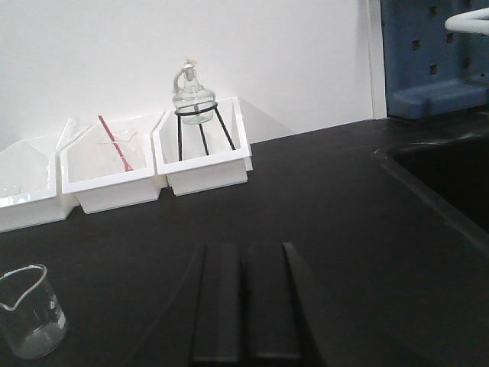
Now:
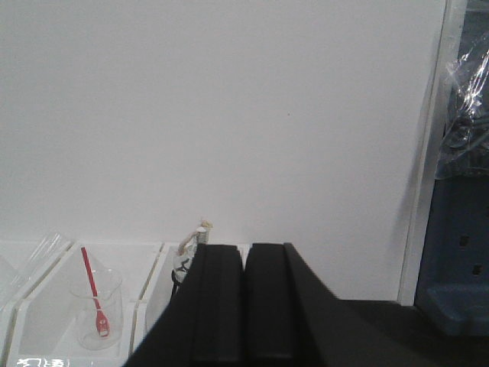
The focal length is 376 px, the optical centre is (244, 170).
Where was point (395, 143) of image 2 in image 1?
out of view
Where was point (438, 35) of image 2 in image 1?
out of view
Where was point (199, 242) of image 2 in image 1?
[188, 77]
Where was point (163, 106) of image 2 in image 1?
out of view
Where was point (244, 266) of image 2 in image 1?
on the gripper
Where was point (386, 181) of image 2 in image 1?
[343, 6]
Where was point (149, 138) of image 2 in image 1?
[130, 6]
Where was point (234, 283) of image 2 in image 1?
on the gripper
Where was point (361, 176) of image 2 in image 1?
[320, 6]
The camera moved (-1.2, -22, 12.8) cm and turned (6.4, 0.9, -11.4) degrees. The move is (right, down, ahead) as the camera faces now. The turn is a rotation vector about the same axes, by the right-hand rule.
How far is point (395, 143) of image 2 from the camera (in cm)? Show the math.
Match in image 1: out of view, so can't triangulate
Depth ≈ 66.0 cm
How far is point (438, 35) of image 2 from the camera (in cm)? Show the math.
Match in image 1: out of view, so can't triangulate
Depth ≈ 61.2 cm
